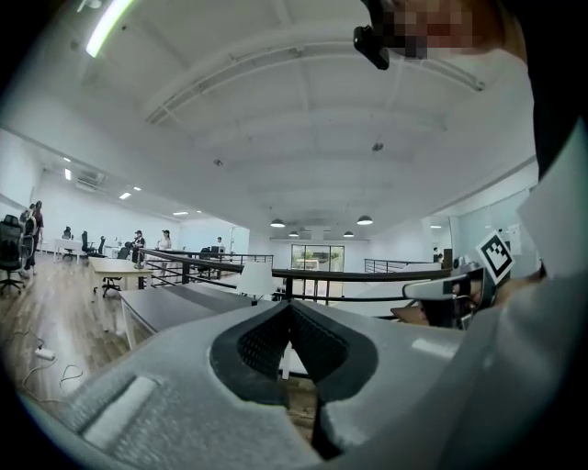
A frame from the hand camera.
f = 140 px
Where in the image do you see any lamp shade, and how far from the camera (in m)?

(254, 278), 0.70 meters

